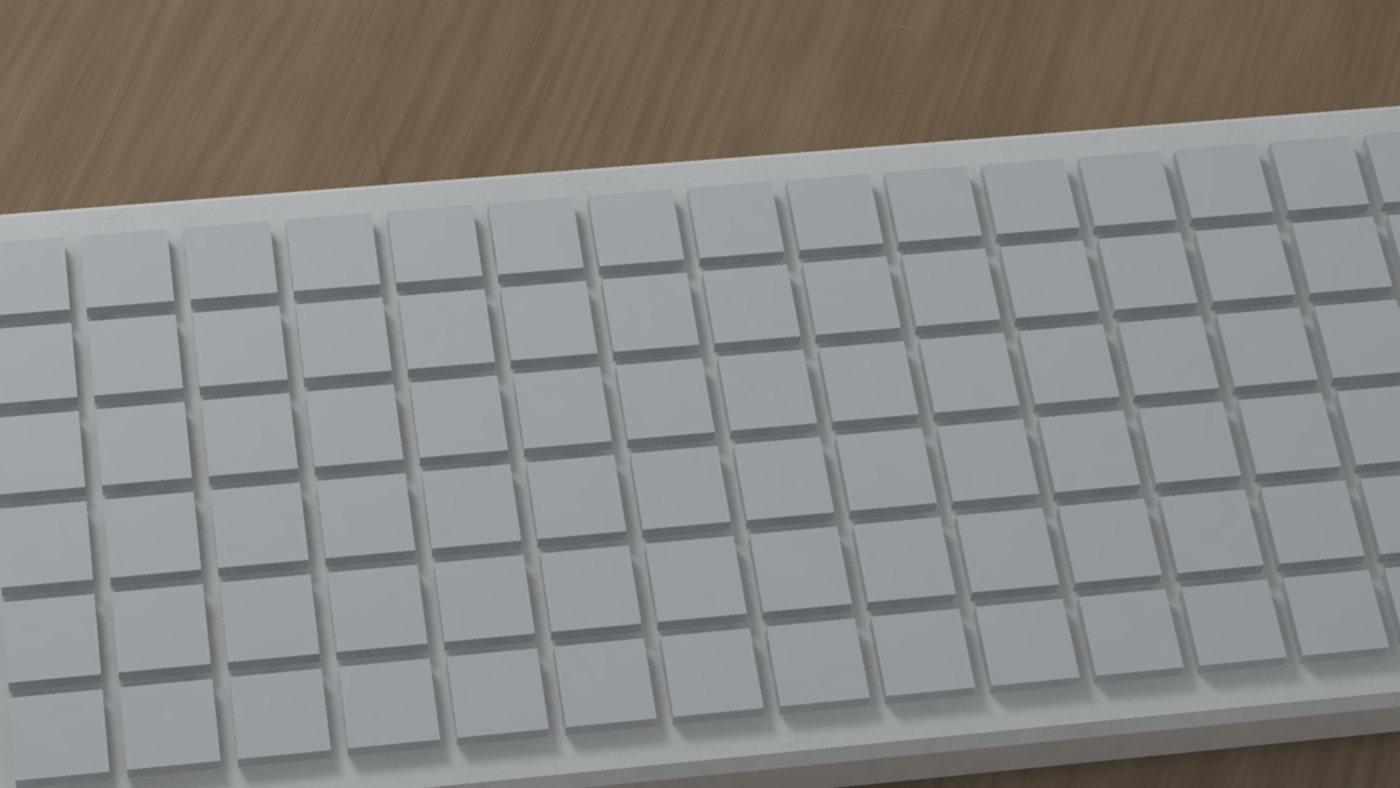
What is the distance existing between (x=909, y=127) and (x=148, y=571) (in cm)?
18.3

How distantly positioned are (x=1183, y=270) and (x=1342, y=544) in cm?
6.4

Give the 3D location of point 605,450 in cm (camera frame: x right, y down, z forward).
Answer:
(-1.7, 1.0, 76.6)

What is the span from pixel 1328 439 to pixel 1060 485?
52mm

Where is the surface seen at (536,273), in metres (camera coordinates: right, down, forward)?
(-0.030, -0.022, 0.782)

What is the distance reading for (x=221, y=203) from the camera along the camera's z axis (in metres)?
0.788

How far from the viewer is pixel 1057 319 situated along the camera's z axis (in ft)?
2.583

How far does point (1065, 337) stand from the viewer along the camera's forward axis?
0.783 meters

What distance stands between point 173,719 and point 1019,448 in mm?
162

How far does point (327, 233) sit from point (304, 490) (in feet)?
0.177

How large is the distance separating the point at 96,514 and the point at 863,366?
0.469 feet

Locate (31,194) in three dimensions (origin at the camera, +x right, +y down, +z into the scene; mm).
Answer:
(-128, -38, 802)

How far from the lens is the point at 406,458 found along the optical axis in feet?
2.498

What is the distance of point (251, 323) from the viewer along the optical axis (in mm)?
771

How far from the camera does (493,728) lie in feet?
2.397

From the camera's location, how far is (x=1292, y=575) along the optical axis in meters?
0.763

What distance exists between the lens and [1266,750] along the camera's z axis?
0.760 metres

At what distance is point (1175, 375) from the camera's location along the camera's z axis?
2.561ft
